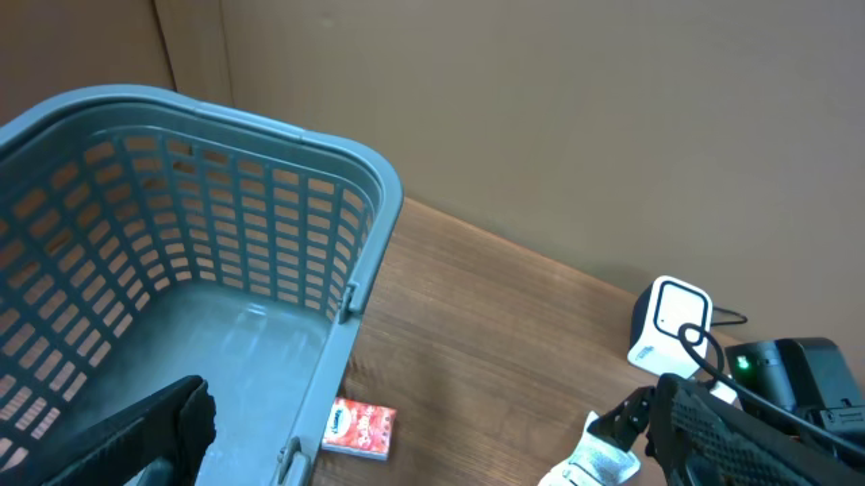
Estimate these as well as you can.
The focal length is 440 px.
The distance separating the packet seen at [594, 465] from the fingertips is four hundred six millimetres.
Projected onto the approach axis, the distance from the fingertips to the basket seen at [270, 176] comes to three hundred twenty-six millimetres.
In the left-right direction, the basket seen at [270, 176] is displaced from the claw by one hundred fifty-three millimetres left.
